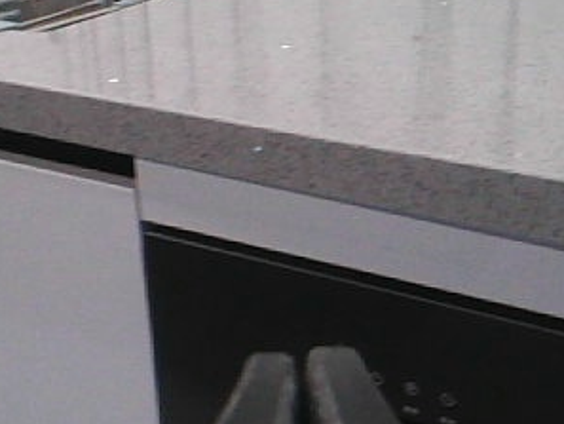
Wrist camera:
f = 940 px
Which one is less deep in the scene, the spot at (268,405) or the spot at (166,189)? Answer in JSON.

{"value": "spot at (268,405)"}

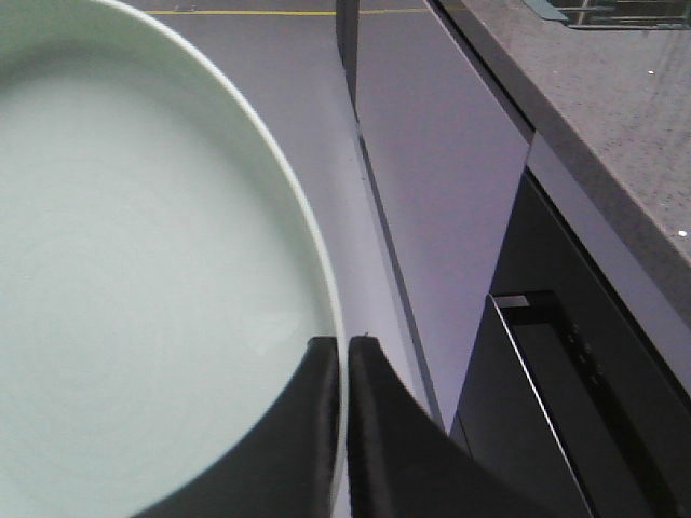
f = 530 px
Which one is less deep in the scene, the spot at (382,127) or the plate at (139,282)? Answer in JSON.

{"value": "plate at (139,282)"}

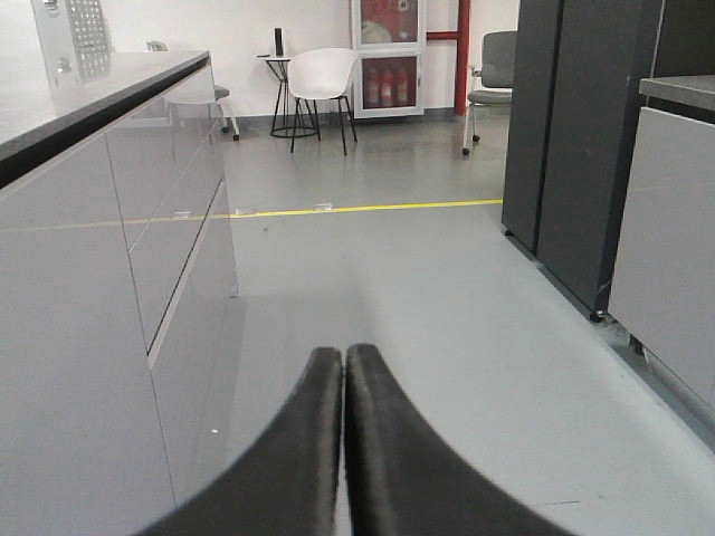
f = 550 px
Which one is less deep in the scene, the spot at (150,162) or the spot at (253,273)? Answer in JSON.

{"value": "spot at (150,162)"}

